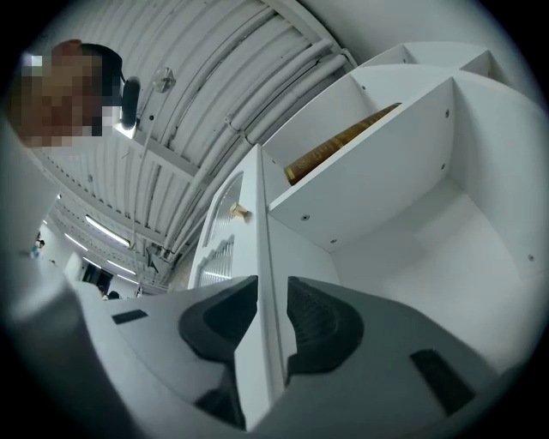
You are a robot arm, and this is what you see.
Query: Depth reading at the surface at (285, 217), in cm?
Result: 20.8 cm
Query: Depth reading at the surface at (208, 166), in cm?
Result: 104.4 cm
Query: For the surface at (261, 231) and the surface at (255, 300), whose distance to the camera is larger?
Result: the surface at (261, 231)
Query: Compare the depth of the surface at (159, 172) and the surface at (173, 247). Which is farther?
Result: the surface at (173, 247)
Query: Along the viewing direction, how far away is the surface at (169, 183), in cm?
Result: 149.7 cm
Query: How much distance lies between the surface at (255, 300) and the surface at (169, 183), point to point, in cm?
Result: 207.9 cm
